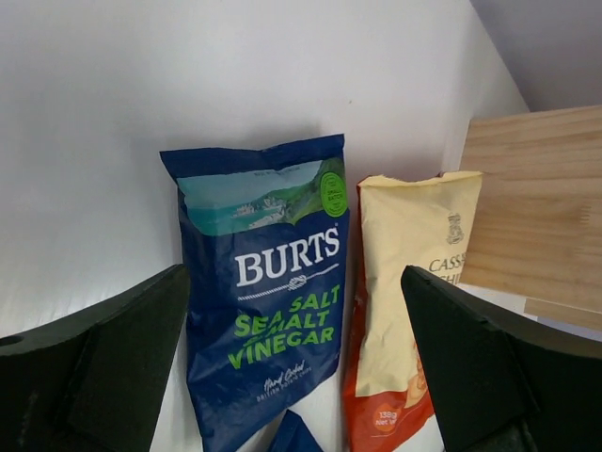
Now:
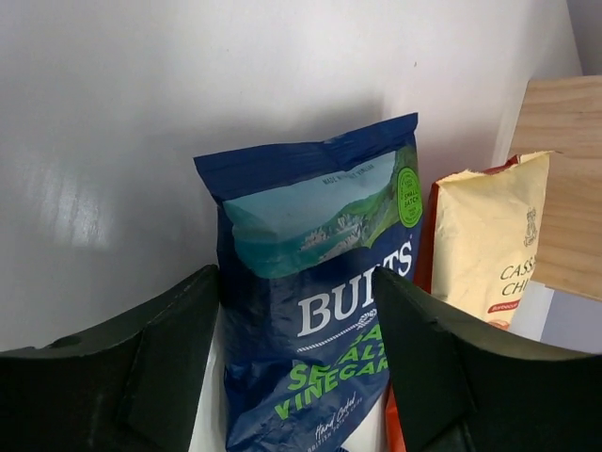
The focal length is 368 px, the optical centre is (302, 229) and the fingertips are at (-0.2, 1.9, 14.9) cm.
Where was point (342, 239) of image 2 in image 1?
[268, 214]
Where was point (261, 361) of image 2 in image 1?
[213, 310]
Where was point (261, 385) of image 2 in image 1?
[213, 330]
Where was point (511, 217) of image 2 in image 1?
[430, 218]
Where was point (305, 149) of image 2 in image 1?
[245, 153]
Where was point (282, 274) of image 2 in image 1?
[220, 233]
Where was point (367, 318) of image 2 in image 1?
[297, 282]
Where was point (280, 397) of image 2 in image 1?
[230, 344]
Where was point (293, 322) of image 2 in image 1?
[232, 273]
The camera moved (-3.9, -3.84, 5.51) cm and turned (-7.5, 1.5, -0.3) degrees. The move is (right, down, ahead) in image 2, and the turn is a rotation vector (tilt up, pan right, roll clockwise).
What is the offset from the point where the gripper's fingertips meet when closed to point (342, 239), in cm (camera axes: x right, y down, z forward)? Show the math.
Same point in image 1: (268, 214)
Lens distortion: small
Corrected for the turn = (268, 214) rotated by (7.5, -1.5, 0.3) degrees = (258, 165)
Shift in x = 258 − 342 = -84 px
Pixels from centre = 258 − 302 = -44 px
Depth = (focal length × move right − pixels from centre × move ahead) ÷ shift = (368 × (-3.9) − (-44) × 5.51) ÷ (-84) = (-1435.2 − (-242.44)) ÷ (-84) = -1192.76 ÷ (-84) = 14.2 cm
Right of the camera = (x − centre x) × depth ÷ focal length = (342 − 302) × 14.2 ÷ 368 = 1.5 cm
Down from the camera = (y − centre y) × depth ÷ focal length = (239 − 229) × 14.2 ÷ 368 = 0.4 cm
From the fingertips = (right, down, depth) − fingertips = (1.5, 0.4, 14.2) − (-0.2, 1.9, 14.9) = (1.7, -1.5, -0.7) cm
Would the fingertips close on that exact spot? maybe
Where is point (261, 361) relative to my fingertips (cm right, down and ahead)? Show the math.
Same point in image 1: (213, 310)
Lens distortion: small
Corrected for the turn = (213, 310) rotated by (7.5, -1.5, 0.3) degrees = (204, 261)
Shift in y = 261 − 361 = -100 px
Pixels from centre = 261 − 229 = 32 px
Depth = (focal length × move down − pixels from centre × move ahead) ÷ shift = (368 × (-3.84) − 32 × 5.51) ÷ (-100) = (-1413.12 − 176.32) ÷ (-100) = -1589.44 ÷ (-100) = 15.9 cm
Right of the camera = (x − centre x) × depth ÷ focal length = (261 − 302) × 15.9 ÷ 368 = -1.8 cm
Down from the camera = (y − centre y) × depth ÷ focal length = (361 − 229) × 15.9 ÷ 368 = 5.7 cm
From the fingertips = (right, down, depth) − fingertips = (-1.8, 5.7, 15.9) − (-0.2, 1.9, 14.9) = (-1.6, 3.8, 1.0) cm
Would the fingertips close on that exact spot? no
